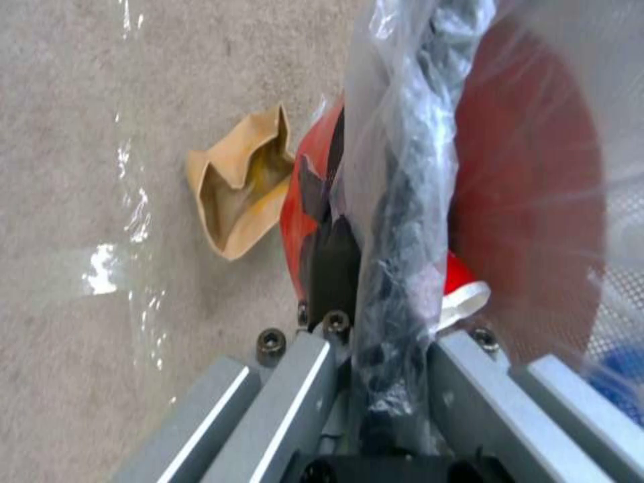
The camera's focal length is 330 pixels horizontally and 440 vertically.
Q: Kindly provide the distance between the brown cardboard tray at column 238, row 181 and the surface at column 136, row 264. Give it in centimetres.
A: They're about 14 centimetres apart.
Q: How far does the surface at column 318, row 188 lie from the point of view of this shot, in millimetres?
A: That's 138 millimetres.
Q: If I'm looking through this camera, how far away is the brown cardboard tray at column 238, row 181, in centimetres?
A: The depth is 40 centimetres.
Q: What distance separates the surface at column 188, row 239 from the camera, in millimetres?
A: Around 415 millimetres.
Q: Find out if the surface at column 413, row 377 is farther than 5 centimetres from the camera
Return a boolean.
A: true
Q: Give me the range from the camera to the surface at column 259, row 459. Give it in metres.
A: 0.06 metres or so.
